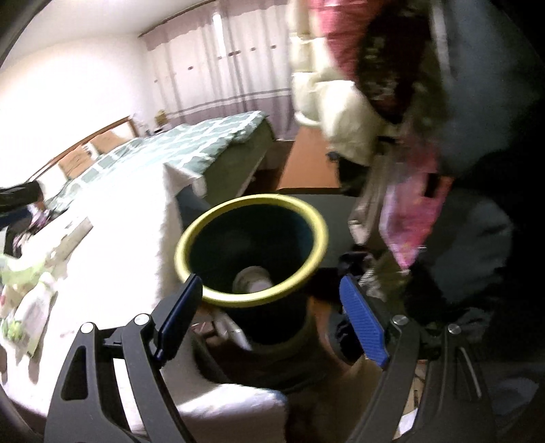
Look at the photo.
The camera depth at the white-covered table at pixel <112, 239> is 0.29 meters.
Along the camera's viewing axis, the surface at <252, 71> is 2.34 meters out.
Looking through the camera, the surface at <98, 225> is about 0.34 meters away.
The surface at <282, 89> is more remote from the camera than the surface at <131, 261> by 2.19 meters.
The camera depth at the surface at <220, 150> is 1.17 meters.
Between the surface at <241, 125> and the surface at <185, 101>, the lens is nearest to the surface at <241, 125>.
